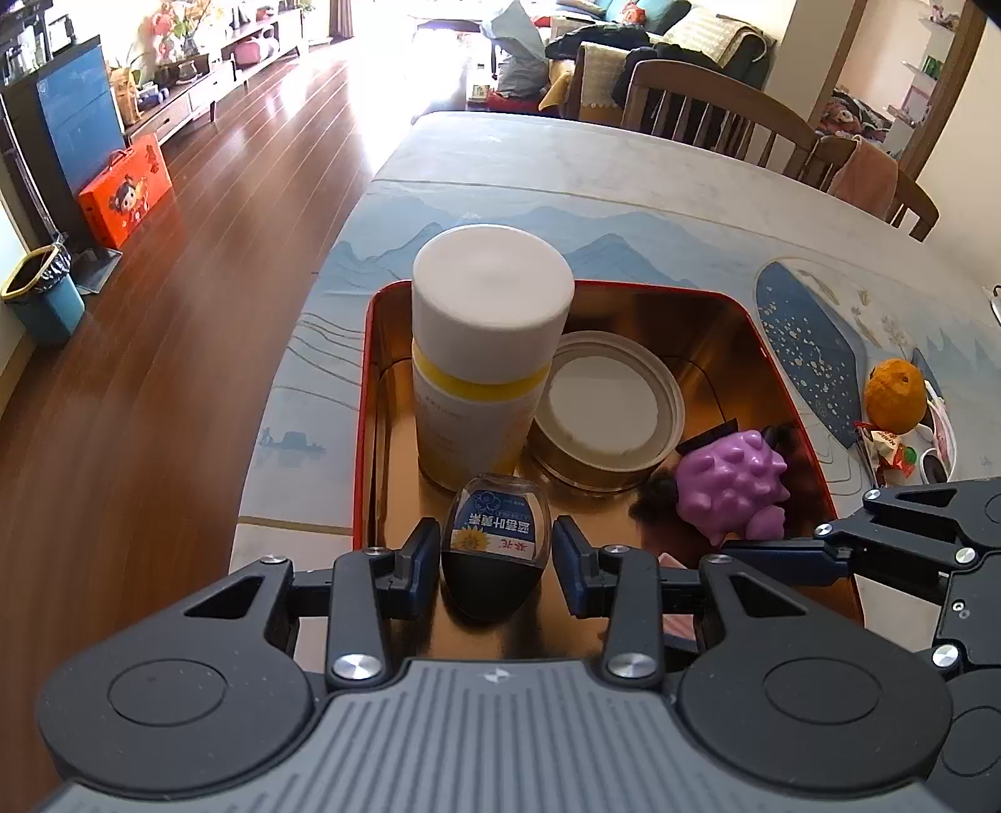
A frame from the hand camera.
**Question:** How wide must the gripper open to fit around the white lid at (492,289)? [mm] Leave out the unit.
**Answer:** 41

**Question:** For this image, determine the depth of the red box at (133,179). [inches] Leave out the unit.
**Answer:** 51.6

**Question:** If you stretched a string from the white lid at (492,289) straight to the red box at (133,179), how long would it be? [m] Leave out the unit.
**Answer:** 2.133

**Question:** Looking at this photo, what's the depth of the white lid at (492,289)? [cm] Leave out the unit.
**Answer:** 11.9

